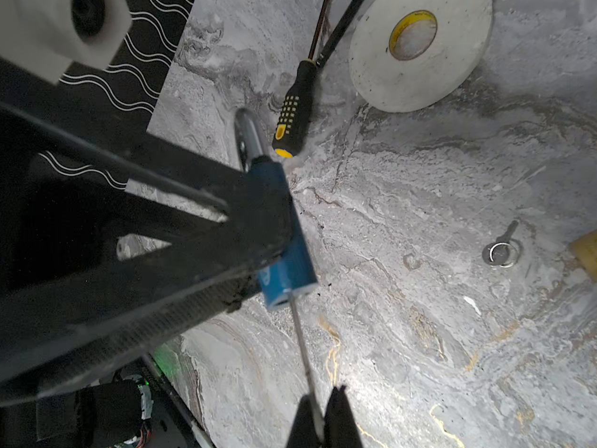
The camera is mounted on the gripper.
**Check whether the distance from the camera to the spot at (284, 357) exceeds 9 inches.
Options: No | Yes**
Yes

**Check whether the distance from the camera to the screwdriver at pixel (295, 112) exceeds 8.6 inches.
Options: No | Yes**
Yes

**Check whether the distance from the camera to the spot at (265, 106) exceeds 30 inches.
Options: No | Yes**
No

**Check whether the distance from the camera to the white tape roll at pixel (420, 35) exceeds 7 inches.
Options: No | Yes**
Yes

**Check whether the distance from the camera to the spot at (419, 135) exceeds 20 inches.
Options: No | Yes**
No

